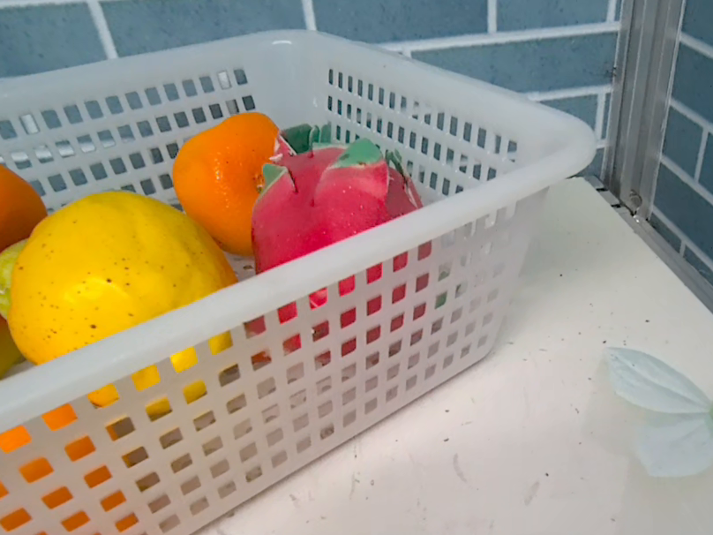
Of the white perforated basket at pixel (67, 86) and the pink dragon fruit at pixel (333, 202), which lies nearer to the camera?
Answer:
the pink dragon fruit
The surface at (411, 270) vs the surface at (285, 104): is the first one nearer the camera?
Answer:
yes
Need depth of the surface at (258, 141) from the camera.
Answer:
14.0 inches
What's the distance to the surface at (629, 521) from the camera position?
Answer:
8.2 inches
